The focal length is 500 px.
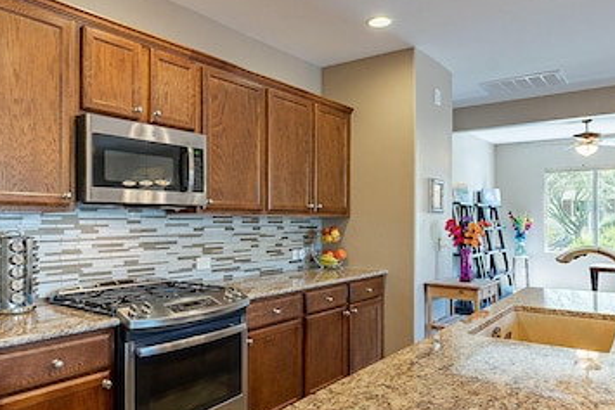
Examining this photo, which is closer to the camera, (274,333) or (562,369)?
(562,369)

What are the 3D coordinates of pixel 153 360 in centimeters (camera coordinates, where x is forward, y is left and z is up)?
(214, 69, -69)

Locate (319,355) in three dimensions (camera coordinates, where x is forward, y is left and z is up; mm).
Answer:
(3391, -73, -1038)

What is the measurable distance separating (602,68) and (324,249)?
9.80 feet

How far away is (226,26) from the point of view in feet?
11.7

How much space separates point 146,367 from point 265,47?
8.89 feet

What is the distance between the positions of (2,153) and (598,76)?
5.08 meters

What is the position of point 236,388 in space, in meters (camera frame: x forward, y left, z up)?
(2.60, 0.39, -0.98)

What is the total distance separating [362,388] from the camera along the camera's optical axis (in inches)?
47.0

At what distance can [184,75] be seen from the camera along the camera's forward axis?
9.39 ft

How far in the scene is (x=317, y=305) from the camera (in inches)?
132

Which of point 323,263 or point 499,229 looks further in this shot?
point 499,229

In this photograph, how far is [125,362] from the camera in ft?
6.75

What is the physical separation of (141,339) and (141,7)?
1982 millimetres

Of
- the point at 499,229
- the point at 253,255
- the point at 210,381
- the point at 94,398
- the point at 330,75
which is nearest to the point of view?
the point at 94,398

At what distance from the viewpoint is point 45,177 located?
2162 mm

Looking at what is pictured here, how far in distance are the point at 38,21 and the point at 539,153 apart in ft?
26.9

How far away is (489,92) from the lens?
541 cm

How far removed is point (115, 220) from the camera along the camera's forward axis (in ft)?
9.19

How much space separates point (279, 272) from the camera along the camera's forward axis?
3.97 m

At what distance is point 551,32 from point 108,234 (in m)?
3.40

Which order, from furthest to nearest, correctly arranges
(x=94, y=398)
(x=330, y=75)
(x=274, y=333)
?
(x=330, y=75)
(x=274, y=333)
(x=94, y=398)

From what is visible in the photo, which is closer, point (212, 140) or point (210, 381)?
point (210, 381)
